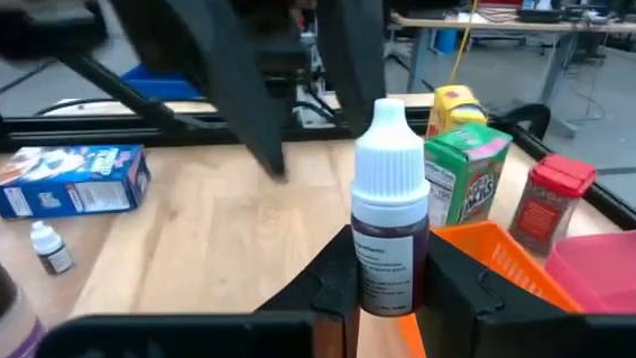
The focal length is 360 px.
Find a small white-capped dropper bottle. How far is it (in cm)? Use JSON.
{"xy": [385, 226], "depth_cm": 7.7}
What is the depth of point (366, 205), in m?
0.08
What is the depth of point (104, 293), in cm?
29.0
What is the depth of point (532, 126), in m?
0.60
